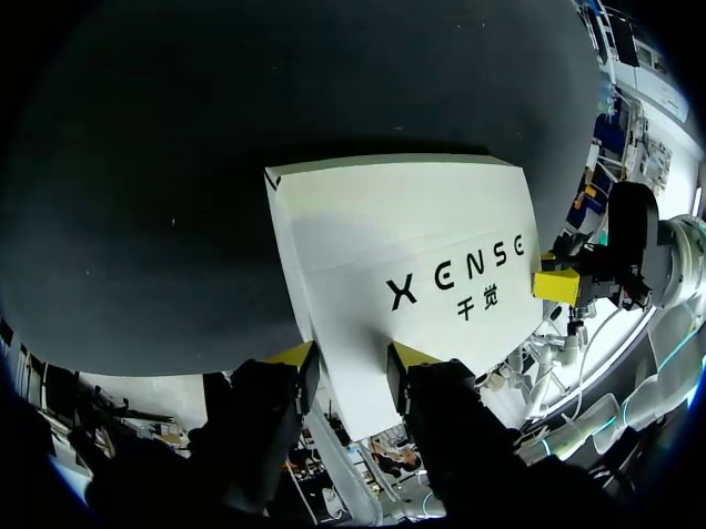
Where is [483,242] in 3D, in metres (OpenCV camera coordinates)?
(0.083, -0.014, 0.133)

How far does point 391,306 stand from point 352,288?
2.3 centimetres

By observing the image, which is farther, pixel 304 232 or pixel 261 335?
pixel 261 335

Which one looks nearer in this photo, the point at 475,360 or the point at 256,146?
the point at 256,146

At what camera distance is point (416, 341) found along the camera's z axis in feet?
0.404

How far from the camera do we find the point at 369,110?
122 mm

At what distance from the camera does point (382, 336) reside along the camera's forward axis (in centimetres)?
11.7

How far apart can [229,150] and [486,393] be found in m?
6.088

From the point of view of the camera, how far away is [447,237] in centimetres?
12.4

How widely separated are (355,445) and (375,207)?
1.502 metres

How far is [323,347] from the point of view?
0.352 ft

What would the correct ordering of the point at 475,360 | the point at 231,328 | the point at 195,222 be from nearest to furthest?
the point at 195,222, the point at 475,360, the point at 231,328

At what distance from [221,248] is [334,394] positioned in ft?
0.375

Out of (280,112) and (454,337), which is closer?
(280,112)

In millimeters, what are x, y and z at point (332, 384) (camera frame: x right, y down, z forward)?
(-11, 63, 111)

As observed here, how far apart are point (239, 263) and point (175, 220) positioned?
0.055 m

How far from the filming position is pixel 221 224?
0.424 feet

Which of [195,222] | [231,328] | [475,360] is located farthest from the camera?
[231,328]

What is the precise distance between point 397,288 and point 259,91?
0.129 metres

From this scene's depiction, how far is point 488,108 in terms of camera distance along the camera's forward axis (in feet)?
0.489

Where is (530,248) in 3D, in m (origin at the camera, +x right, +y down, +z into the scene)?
(0.143, -0.012, 0.150)

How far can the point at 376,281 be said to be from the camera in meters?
0.114

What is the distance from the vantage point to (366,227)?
0.109m
